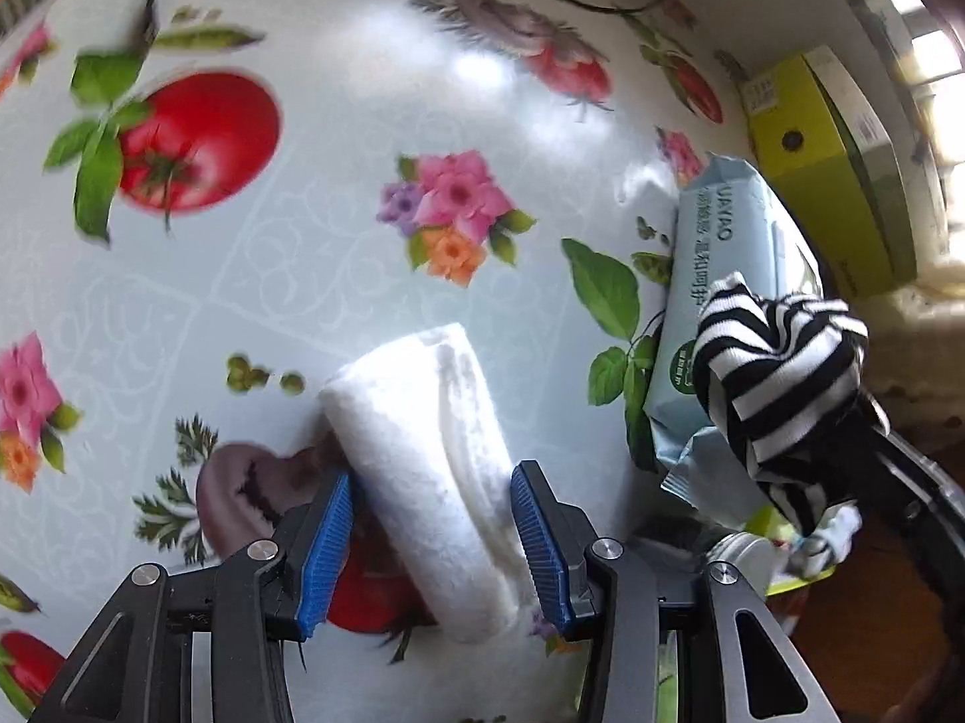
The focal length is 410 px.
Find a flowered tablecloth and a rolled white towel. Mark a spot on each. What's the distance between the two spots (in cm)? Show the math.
Flowered tablecloth: pixel (274, 294), depth ≈ 12.2 cm
Rolled white towel: pixel (427, 473), depth ≈ 10.5 cm
Gap in the image plane ≈ 7.1 cm
Depth gap = 12.2 − 10.5 = 1.7 cm
Distance = √(gap in the image plane² + depth gap²) = √(7.1² + 1.7²) = 7.3 cm
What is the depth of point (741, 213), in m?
0.138
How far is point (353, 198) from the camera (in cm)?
13.1
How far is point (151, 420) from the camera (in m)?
0.108
